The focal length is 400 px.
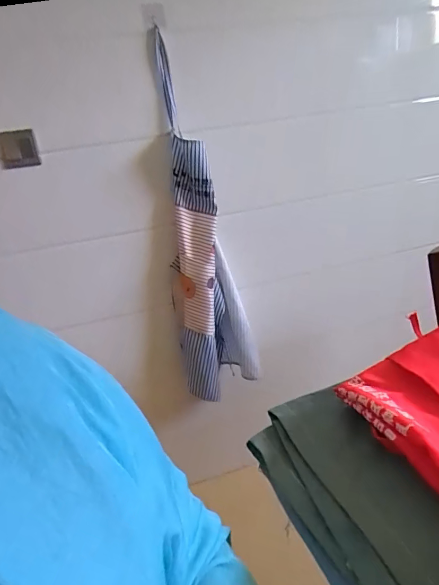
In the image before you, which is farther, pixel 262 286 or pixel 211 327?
pixel 262 286

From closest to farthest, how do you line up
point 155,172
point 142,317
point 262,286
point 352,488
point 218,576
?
1. point 218,576
2. point 352,488
3. point 155,172
4. point 142,317
5. point 262,286

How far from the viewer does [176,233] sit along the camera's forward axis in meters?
1.167

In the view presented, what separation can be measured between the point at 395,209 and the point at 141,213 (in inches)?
44.15

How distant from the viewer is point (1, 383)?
0.593 feet

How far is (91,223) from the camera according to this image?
46.54 inches

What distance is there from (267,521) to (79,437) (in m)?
1.452

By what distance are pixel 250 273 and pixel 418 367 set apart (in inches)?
42.29

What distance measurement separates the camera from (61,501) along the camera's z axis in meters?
0.178

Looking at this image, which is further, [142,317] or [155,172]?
[142,317]

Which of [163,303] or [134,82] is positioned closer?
[134,82]

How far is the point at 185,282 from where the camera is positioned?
117.9 cm

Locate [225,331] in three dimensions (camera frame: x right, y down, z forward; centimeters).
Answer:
(2.0, 13.0, 130.5)

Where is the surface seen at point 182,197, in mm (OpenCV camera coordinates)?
(-107, -273, 1137)

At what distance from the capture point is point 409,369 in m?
0.468

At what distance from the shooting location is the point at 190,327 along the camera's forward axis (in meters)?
1.209

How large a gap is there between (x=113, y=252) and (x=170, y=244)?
0.583 feet

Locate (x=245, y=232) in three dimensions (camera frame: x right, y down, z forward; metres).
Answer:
(0.095, -0.219, 1.439)

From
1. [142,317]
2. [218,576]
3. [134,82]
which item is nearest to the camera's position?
[218,576]

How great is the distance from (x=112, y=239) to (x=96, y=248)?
2.23 inches

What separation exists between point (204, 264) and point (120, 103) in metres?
0.481

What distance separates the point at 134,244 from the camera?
3.886ft

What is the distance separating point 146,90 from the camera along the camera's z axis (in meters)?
1.033
